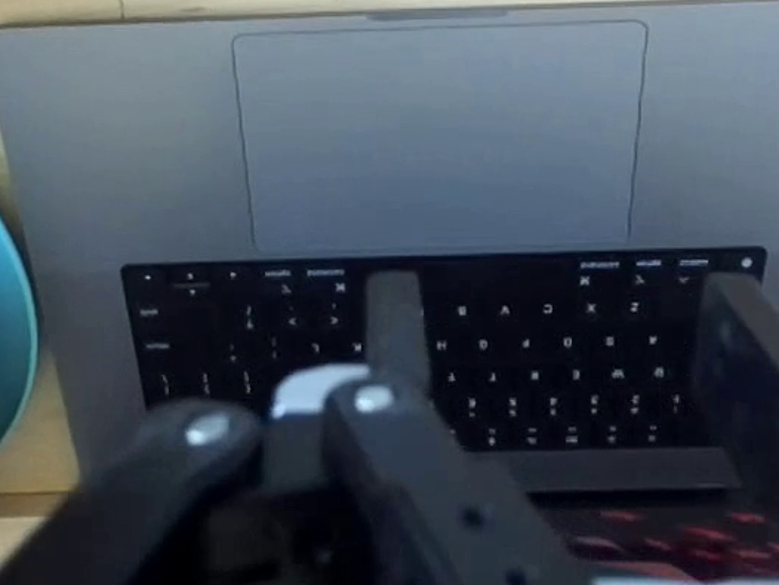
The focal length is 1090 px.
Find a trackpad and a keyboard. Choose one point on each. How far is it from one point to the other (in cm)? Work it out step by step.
Trackpad: at (442, 136), depth ≈ 44.1 cm
Keyboard: at (560, 329), depth ≈ 48.7 cm
Gap in the image plane ≈ 10.0 cm
Depth gap = 48.7 - 44.1 = 4.6 cm
Total distance = √(gap in the image plane² + depth gap²) = √(10.0² + 4.6²) = 11.0 cm
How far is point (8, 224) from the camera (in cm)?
47.1
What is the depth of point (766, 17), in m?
0.414
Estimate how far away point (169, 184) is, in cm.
45.3
